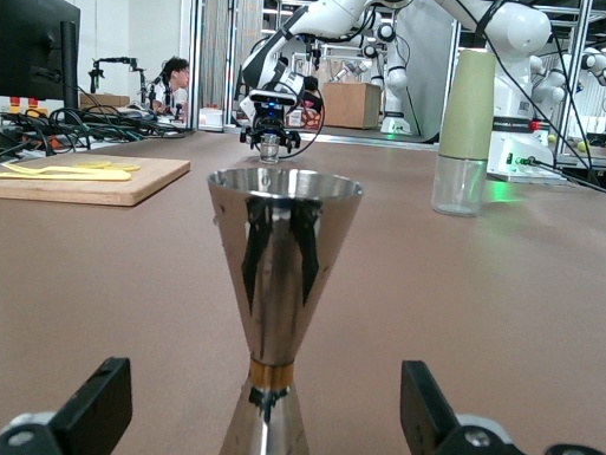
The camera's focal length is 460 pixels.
Which way is the wooden cutting board at (x=125, y=193) from the gripper, left or right? -> The wooden cutting board at (x=125, y=193)? left.
on the wrist cam picture how far up or down is the metal jigger at (x=284, y=220) from where the fingers aim -> 60 millimeters up in the wrist view.
Approach-axis distance from fingertips to the wooden cutting board at (x=125, y=193), please. -> The wooden cutting board at (x=125, y=193): 401 millimeters.
